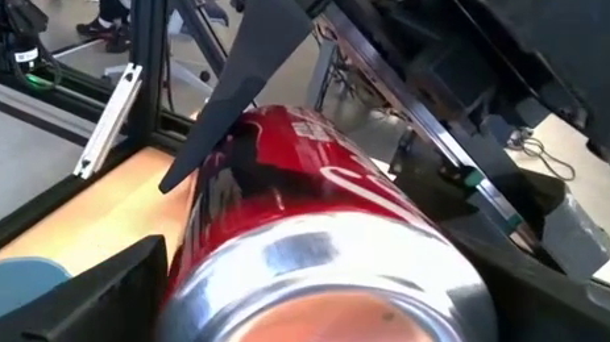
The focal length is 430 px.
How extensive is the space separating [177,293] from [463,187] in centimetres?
12.3

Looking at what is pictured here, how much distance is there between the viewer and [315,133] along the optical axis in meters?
0.121

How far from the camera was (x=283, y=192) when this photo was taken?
82 millimetres

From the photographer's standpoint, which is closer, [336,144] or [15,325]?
[15,325]

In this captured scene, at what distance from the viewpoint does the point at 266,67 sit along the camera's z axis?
13.2cm

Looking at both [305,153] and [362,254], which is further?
[305,153]

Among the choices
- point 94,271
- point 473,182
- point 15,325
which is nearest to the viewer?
point 15,325

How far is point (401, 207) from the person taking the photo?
84 mm

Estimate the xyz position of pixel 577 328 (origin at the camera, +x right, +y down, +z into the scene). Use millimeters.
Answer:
(41, 24, 68)

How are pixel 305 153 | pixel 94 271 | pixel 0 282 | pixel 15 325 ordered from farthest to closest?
pixel 0 282
pixel 305 153
pixel 94 271
pixel 15 325

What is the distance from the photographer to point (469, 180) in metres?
0.164

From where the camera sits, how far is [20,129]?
1.478 meters

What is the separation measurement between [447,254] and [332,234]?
0.067 feet

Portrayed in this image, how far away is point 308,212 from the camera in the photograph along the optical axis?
0.244ft

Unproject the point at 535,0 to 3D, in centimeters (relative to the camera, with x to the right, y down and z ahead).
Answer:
(5.9, -4.4, 11.7)

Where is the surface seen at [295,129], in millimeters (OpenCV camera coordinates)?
(-3, -12, 123)

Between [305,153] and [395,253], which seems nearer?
[395,253]

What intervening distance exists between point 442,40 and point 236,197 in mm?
92

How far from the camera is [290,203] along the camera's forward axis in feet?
0.255

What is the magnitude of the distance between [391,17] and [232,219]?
0.307 feet

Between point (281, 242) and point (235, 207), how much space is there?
16mm

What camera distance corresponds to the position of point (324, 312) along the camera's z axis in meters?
0.071

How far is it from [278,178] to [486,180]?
103 mm
